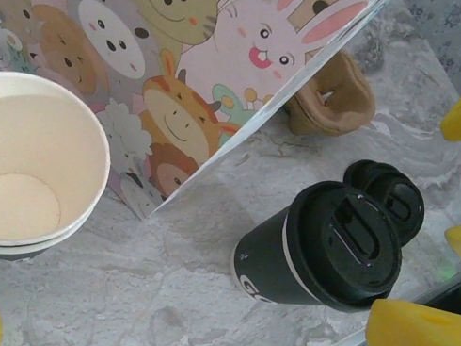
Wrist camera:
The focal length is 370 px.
> Want the open paper cup closer to the image centre? Push it from which side, left or right?
A: left B: right
A
> Rebuilding this photo as paper cutout layers, should the loose black lid be placed behind the open paper cup?
A: yes B: no
A
> Turn this picture upside down. Is the open paper cup then on the right or left of the loose black lid?
A: left B: right
B
